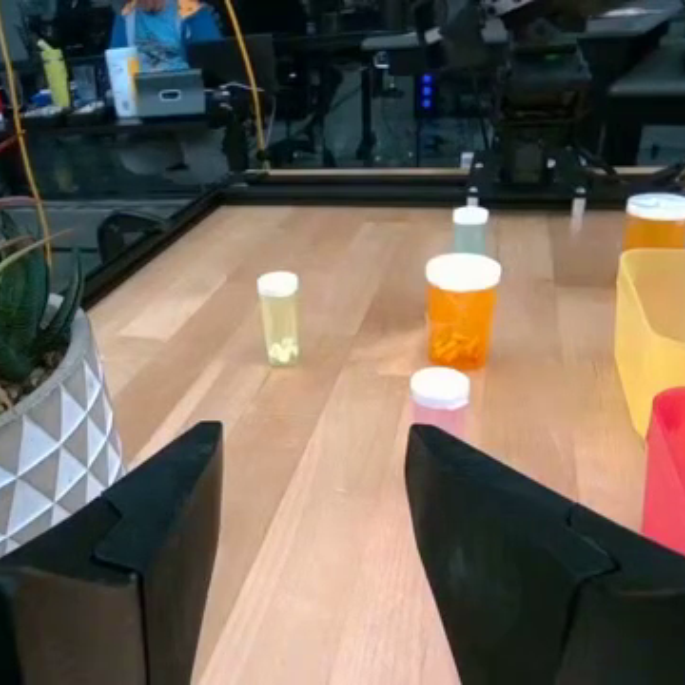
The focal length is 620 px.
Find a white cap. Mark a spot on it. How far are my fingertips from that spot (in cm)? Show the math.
Where the fingertips would meet: at (319, 457), depth ≈ 11.0 cm
White cap: at (457, 273), depth ≈ 38.8 cm
Ahead = object depth − fingertip depth = 38.8 − 11.0 = 27.8 cm
Right of the fingertips ≈ 11.3 cm
Down from the fingertips ≈ -6.7 cm
Total distance = √(ahead² + right² + down²) = √(27.8² + 11.3² + (-6.7)²) = 30.7 cm
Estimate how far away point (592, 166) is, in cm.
66.5
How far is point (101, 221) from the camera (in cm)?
67.9
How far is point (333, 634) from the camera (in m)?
0.250
